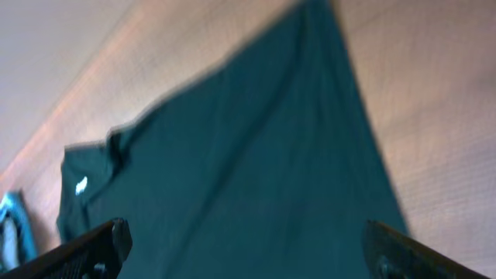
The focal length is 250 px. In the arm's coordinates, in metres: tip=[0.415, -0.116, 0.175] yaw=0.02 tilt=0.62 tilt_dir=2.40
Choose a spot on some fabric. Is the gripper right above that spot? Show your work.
Fabric: pixel (242, 178)
Going straight down, the gripper lands at: (327, 170)
Error right in the image ≈ -0.102 m
Error up in the image ≈ -0.018 m
Image right, in the arm's axes = (cos(yaw), sin(yaw)) = (cos(0.02), sin(0.02)) = (1.000, 0.020)
Image up, in the arm's axes = (-sin(yaw), cos(yaw)) = (-0.020, 1.000)
Move = error right × image right + error up × image up = -0.102 × (1.000, 0.020) + (-0.018) × (-0.020, 1.000) = (-0.102, -0.020) m
New position = tip + move = (0.415, -0.116) + (-0.102, -0.020) = (0.313, -0.136) m
Length of the move = √((-0.102)² + (-0.020)²) = 0.104 m
Lined up (within 0.02 m)? 0.104 ≥ 0.02, so no
